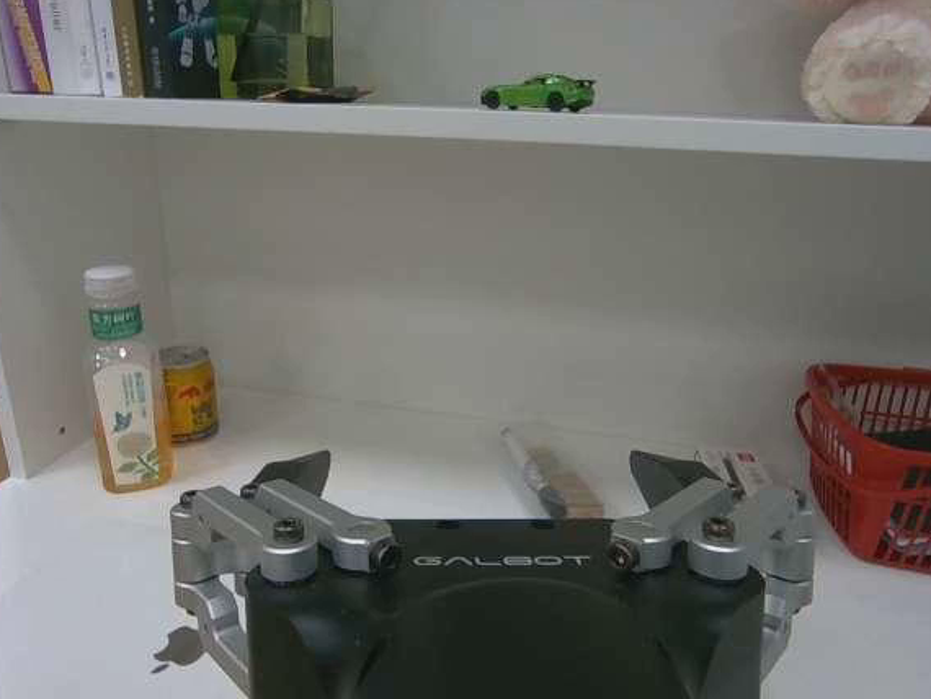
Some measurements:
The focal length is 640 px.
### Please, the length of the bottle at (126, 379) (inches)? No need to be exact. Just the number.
8

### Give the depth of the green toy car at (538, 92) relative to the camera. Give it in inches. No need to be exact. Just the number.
17

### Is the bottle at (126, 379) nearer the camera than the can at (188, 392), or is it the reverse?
bottle

